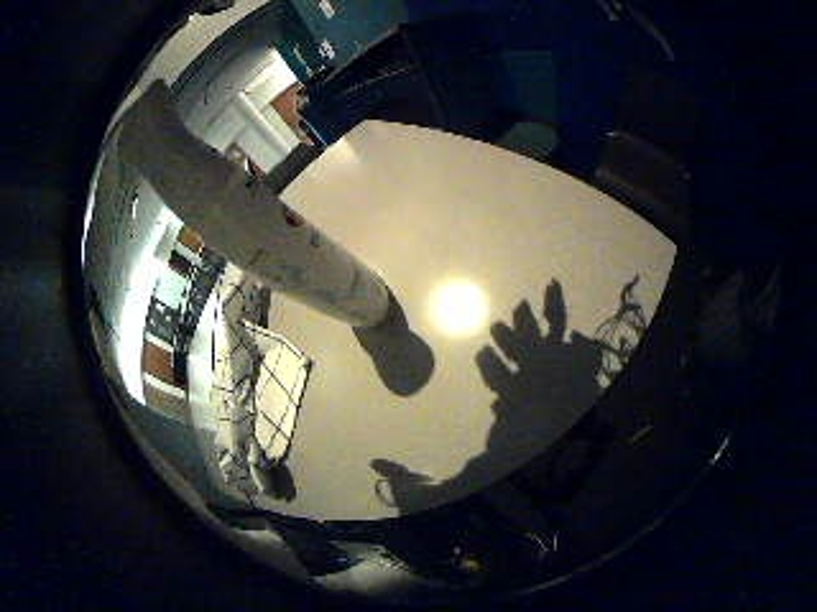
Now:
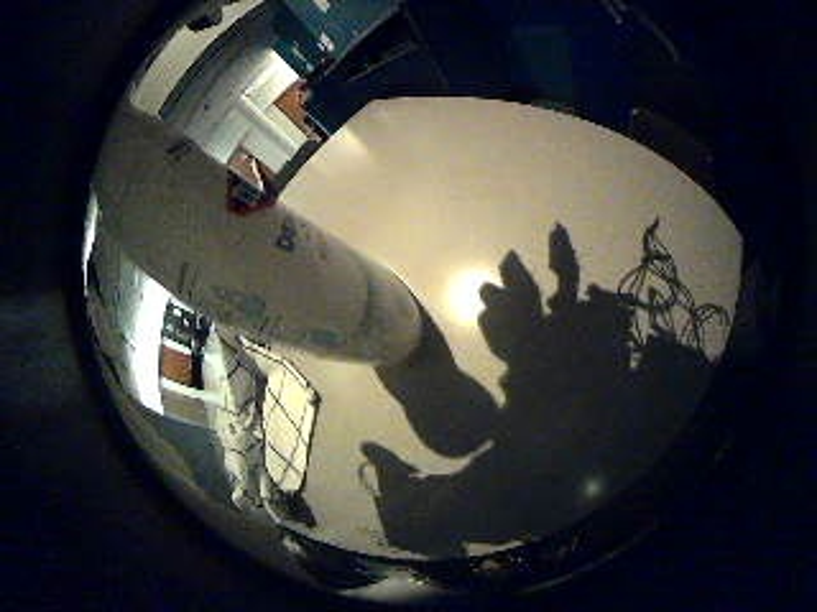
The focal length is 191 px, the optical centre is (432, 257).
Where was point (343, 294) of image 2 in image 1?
[342, 272]
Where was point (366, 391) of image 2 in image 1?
[348, 352]
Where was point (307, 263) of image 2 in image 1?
[325, 254]
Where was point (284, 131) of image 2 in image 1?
[278, 132]
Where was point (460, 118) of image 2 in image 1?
[435, 151]
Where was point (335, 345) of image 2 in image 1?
[335, 302]
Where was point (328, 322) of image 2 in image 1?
[333, 286]
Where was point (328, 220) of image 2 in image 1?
[324, 227]
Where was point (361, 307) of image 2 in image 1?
[351, 281]
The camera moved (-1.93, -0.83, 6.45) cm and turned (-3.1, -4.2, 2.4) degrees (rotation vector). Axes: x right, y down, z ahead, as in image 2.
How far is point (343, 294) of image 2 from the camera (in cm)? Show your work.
Same point in image 1: (342, 272)
Lens distortion: small
Corrected for the turn = (342, 272) rotated by (3.1, 4.2, -2.4) degrees = (359, 265)
Disparity in y = 265 - 294 = -29 px
Pixels from centre = 265 - 257 = 8 px
Depth = (focal length * move down - pixels from centre * move ahead) / disparity = (191 * (-0.83) - 8 * 6.45) / (-29) = (-158.53 - 51.6) / (-29) = -210.13 / (-29) = 7.2 cm
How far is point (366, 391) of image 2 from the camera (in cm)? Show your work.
Same point in image 1: (348, 352)
Lens distortion: too large to triangulate
Depth by eye ~ 11.7 cm
